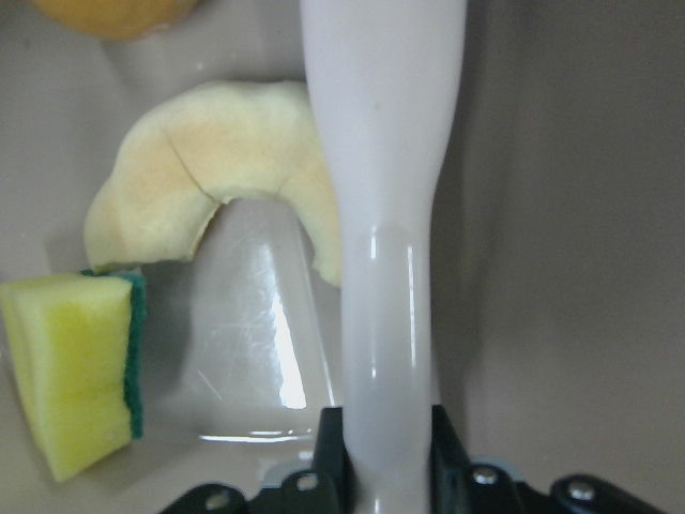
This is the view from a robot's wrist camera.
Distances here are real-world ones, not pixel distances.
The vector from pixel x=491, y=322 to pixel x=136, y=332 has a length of 11.8 cm.
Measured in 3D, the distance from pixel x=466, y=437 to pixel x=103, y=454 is 12.5 cm.
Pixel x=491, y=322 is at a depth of 16.9 cm.
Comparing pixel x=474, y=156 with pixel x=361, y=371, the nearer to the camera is pixel x=361, y=371.
